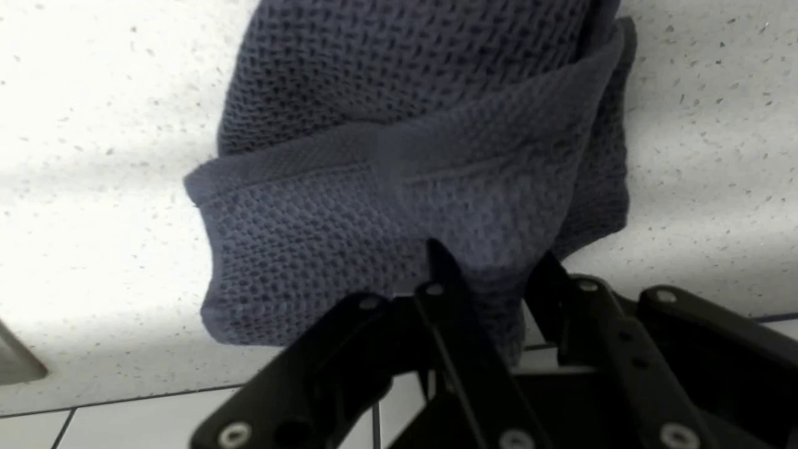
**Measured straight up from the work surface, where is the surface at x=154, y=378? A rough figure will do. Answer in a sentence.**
Its height is 0 centimetres.

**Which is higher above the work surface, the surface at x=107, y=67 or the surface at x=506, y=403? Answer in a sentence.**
It's the surface at x=506, y=403.

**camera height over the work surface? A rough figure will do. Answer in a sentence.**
The camera is at 18 centimetres.

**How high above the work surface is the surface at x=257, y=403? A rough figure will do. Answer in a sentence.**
It's 13 centimetres up.

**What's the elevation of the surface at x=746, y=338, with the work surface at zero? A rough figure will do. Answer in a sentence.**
It's 12 centimetres up.

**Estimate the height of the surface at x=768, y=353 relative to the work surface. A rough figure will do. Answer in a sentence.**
Its height is 13 centimetres.

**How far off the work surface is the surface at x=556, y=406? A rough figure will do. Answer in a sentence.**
It's 13 centimetres up.

